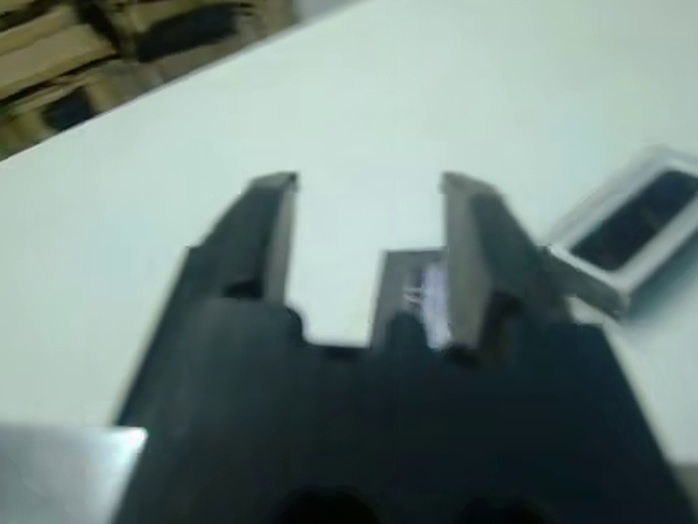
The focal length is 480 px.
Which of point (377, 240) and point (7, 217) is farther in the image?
point (7, 217)

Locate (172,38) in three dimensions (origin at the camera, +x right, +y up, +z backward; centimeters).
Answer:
(-92.7, 117.2, -245.2)

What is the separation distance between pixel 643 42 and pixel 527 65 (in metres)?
0.102

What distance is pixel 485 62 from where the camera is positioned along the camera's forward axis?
45.5 centimetres

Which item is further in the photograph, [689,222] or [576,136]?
[576,136]

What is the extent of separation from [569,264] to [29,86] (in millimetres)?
3139

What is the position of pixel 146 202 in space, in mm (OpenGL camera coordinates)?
(-180, 53, -429)

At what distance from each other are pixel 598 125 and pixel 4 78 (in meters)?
3.082

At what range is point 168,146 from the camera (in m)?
0.502

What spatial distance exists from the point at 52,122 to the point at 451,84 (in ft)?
9.642

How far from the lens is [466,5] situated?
0.573 m

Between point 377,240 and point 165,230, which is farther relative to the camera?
point 165,230

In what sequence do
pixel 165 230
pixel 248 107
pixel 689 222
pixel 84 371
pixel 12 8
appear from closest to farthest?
pixel 689 222, pixel 84 371, pixel 165 230, pixel 248 107, pixel 12 8

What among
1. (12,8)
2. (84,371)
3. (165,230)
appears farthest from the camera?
(12,8)

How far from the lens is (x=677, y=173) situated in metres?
0.253

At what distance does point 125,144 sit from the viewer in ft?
1.737

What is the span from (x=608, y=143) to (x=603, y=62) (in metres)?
0.128

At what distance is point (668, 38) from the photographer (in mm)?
400

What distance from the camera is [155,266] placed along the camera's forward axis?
36.2 centimetres

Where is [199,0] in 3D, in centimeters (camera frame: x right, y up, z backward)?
(-88.8, 154.8, -275.2)

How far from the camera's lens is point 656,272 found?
0.215 meters

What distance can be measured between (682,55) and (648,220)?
24.1 cm

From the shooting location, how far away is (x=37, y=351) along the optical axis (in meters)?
0.331
